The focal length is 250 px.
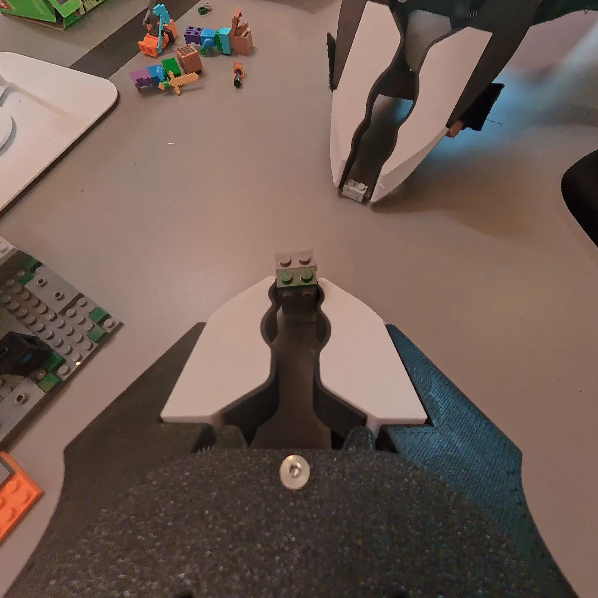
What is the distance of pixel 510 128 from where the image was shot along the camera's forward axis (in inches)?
8.42

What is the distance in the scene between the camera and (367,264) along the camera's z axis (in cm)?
16.9

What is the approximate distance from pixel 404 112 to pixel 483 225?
127 millimetres

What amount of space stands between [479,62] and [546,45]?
0.802ft

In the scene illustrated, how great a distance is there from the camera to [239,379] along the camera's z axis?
7.2cm

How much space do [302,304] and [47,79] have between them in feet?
1.10

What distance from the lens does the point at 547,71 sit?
24.2 centimetres

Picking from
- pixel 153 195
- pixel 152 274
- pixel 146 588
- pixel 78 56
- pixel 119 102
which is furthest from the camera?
pixel 78 56

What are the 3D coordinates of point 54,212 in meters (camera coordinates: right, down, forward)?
(-0.180, -0.063, 0.185)

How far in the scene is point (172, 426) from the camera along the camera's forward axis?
60mm

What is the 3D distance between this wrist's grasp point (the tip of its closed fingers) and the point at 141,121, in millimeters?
214

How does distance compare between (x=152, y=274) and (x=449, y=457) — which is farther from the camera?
(x=152, y=274)

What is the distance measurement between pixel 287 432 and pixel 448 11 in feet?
0.79

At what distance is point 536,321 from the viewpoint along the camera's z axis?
0.15m

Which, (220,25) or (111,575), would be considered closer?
(111,575)

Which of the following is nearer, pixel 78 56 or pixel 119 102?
pixel 119 102

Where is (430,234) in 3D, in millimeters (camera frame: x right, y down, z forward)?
(93, -46, 177)

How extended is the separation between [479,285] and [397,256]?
0.05 metres

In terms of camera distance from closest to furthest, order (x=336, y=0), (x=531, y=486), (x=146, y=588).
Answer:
(x=146, y=588), (x=531, y=486), (x=336, y=0)

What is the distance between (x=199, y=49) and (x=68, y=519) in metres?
0.37

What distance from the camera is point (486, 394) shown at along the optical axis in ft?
0.46

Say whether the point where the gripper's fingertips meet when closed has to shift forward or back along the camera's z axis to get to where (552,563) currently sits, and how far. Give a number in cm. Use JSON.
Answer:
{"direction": "back", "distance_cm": 10.2}

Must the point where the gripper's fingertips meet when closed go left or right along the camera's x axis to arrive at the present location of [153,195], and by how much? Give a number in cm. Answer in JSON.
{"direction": "left", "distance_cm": 10.9}

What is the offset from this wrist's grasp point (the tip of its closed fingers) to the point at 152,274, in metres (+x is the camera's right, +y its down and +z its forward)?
(-0.096, -0.007, 0.023)

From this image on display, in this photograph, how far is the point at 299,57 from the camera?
0.826 feet

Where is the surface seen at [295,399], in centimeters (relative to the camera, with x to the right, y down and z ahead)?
(-0.2, 5.5, 13.9)

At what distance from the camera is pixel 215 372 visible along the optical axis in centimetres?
7.4
